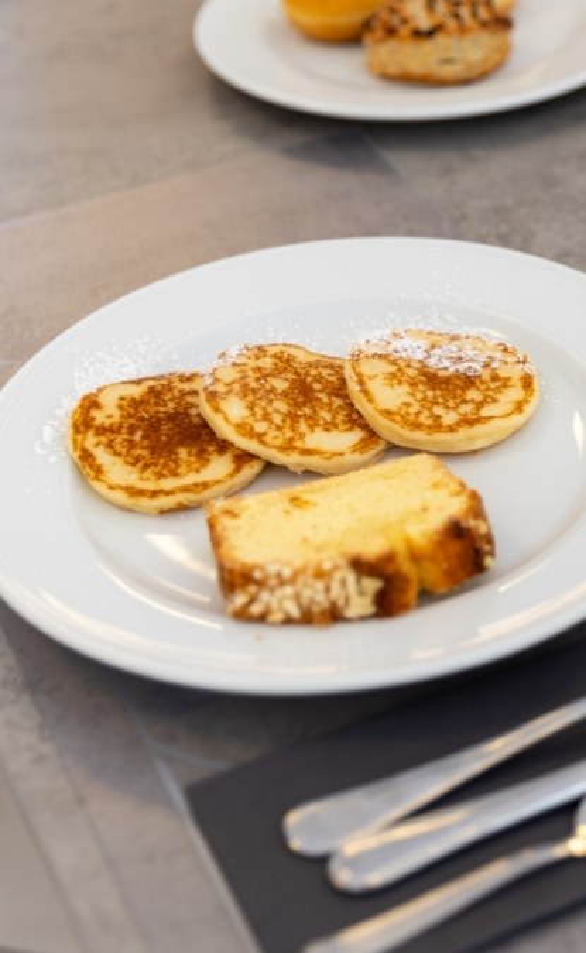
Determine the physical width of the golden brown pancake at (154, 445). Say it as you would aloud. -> seven centimetres
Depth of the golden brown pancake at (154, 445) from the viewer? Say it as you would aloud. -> seventy-two centimetres
